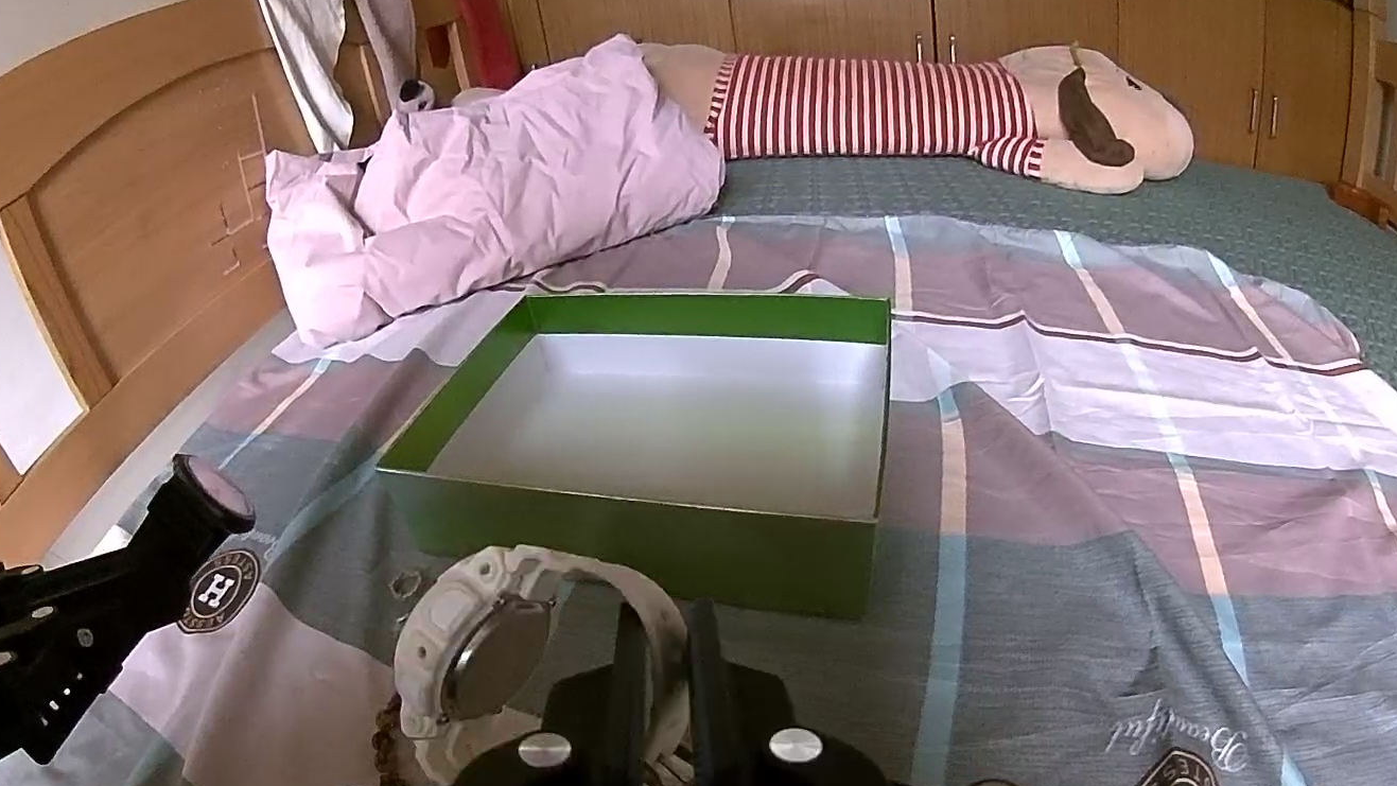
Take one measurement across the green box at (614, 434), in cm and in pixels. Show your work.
Actual size: about 29.0 cm
Opposite edges: (416, 415), (884, 460)
Size in pixels = sqrt((884 - 416)^2 + (460 - 415)^2) = 470 px
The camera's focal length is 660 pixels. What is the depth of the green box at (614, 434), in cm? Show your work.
Distance = focal length * actual size / size in pixels = 660 * 29.0 / 470 = 40.7 cm
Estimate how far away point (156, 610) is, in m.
0.14
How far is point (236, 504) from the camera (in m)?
0.16
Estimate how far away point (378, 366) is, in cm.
58.7
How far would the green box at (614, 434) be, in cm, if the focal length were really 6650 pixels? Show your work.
Distance = focal length * actual size / size in pixels = 6650 * 29.0 / 470 = 410.3 cm
